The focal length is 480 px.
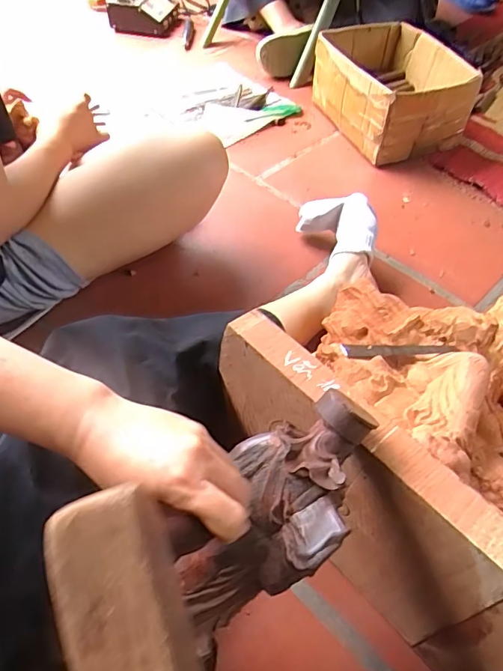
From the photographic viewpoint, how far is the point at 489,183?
989mm

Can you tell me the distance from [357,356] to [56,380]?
1.107 ft

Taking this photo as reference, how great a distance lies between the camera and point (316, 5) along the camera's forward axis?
4.446 feet

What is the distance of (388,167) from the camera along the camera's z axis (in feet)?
3.36

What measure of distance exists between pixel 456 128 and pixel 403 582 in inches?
36.79

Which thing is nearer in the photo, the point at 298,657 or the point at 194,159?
the point at 298,657

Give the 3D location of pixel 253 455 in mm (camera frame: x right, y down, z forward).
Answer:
(2, 97, 385)

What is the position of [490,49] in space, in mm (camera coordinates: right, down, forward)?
(684, -819, 1365)

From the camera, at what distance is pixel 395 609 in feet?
1.59

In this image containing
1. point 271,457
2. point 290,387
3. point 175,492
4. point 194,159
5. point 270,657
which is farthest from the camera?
point 194,159

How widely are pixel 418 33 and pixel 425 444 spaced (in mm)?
1082

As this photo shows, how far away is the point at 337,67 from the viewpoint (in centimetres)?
102.5

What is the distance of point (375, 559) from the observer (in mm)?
469

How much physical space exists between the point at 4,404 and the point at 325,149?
3.166ft

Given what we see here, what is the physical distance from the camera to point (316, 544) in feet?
1.11

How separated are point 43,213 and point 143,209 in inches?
6.00

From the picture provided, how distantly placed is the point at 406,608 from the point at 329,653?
10.5 centimetres

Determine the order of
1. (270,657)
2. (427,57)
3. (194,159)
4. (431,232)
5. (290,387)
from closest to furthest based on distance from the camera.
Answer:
(290,387) → (270,657) → (194,159) → (431,232) → (427,57)

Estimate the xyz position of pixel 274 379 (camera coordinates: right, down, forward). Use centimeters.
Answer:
(2.2, 4.1, 45.1)

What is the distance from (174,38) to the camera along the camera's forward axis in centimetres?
142.0

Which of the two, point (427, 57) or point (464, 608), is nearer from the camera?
point (464, 608)

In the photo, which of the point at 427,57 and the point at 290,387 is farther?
the point at 427,57

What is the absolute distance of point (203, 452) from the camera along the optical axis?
30.4cm
